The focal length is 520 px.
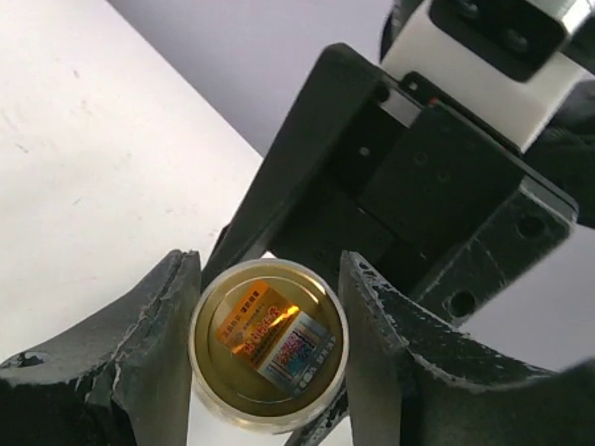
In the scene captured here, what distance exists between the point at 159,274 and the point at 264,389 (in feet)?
0.121

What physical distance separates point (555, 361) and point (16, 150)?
2.094 feet

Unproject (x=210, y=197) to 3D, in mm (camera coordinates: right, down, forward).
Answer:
(-94, -27, 551)

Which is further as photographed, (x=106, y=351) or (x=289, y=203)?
(x=289, y=203)

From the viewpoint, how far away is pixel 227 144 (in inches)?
25.20

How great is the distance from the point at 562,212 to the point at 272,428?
108mm

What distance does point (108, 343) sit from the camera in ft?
0.266

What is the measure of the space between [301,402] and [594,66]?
134mm

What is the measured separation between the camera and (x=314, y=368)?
12.6 centimetres

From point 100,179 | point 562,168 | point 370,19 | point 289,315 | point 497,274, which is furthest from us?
point 370,19

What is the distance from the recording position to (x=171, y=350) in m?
0.105

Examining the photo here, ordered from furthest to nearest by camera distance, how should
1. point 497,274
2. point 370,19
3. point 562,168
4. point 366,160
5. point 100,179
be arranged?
point 370,19, point 100,179, point 562,168, point 366,160, point 497,274

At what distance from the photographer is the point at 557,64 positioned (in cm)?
17.0

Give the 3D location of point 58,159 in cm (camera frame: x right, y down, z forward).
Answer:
(-21.4, -5.7, 45.4)

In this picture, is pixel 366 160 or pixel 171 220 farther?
pixel 171 220

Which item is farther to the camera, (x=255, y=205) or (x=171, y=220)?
(x=171, y=220)

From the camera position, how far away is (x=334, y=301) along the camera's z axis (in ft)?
0.425

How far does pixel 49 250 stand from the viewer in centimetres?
38.7

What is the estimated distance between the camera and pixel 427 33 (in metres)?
0.182

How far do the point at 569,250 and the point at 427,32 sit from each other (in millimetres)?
505

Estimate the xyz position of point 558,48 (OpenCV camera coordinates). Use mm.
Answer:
(75, -50, 150)

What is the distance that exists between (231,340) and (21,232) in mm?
320

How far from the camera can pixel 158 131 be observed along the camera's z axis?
0.572m
